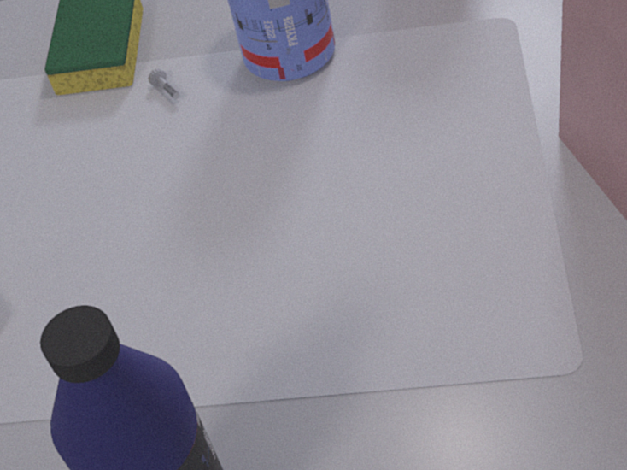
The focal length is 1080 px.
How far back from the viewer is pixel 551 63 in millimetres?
791

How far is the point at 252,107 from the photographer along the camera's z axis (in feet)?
2.652

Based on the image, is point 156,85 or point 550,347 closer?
point 550,347

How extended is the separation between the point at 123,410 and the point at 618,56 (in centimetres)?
34.6

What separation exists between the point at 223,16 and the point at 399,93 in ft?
0.593

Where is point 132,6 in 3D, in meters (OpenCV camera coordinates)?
(-0.145, -0.184, 0.869)

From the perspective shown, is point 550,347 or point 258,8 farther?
point 258,8

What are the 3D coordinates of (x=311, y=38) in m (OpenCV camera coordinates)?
(-0.002, -0.144, 0.791)

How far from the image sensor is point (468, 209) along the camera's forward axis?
71.3 cm

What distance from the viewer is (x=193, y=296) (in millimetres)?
701

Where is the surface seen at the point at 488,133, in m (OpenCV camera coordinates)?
(0.122, -0.071, 0.754)

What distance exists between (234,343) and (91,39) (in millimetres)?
306

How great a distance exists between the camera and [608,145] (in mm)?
671

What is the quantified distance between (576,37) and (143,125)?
330mm

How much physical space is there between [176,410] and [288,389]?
175 millimetres

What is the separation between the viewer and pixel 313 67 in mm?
811

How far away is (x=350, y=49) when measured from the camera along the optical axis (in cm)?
83.3

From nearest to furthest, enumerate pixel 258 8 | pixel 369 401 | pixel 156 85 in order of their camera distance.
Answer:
1. pixel 369 401
2. pixel 258 8
3. pixel 156 85

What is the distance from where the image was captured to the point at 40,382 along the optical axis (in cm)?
67.6

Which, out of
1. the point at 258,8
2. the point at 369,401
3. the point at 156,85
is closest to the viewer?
the point at 369,401

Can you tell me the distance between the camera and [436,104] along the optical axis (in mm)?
780

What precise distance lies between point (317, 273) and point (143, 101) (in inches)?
8.98
